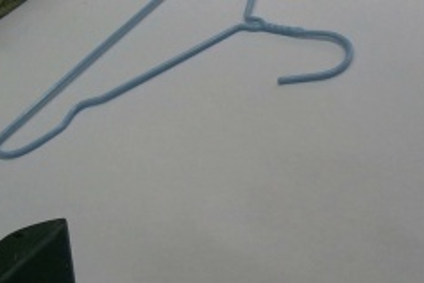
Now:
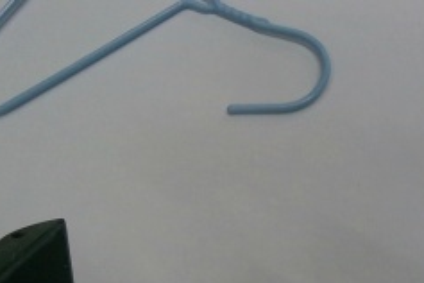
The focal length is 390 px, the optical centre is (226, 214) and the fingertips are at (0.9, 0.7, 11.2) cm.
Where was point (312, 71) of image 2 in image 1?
[339, 55]
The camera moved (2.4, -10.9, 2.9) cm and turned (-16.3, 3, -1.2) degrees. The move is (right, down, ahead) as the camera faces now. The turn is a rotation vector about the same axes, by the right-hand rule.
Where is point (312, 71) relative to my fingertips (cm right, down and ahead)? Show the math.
In image 1: (339, 55)
Lens distortion: small
Without the rotation = (339, 55) rotated by (16.3, -3, 1.2) degrees = (340, -89)
Shift in y = -89 - 71 = -160 px
Pixels from centre = -89 - 214 = -303 px
Depth = (focal length * move down - pixels from centre * move ahead) / shift = (390 * (-10.9) - (-303) * 2.9) / (-160) = (-4251 - (-878.7)) / (-160) = -3372.3 / (-160) = 21.1 cm
Right of the camera = (x - centre x) * depth / focal length = (312 - 226) * 21.1 / 390 = 4.7 cm
Down from the camera = (y - centre y) * depth / focal length = (71 - 214) * 21.1 / 390 = -7.7 cm
From the fingertips = (right, down, depth) - fingertips = (4.7, -7.7, 21.1) - (0.9, 0.7, 11.2) = (3.8, -8.4, 9.9) cm
Would closing now pinch that exact spot? no
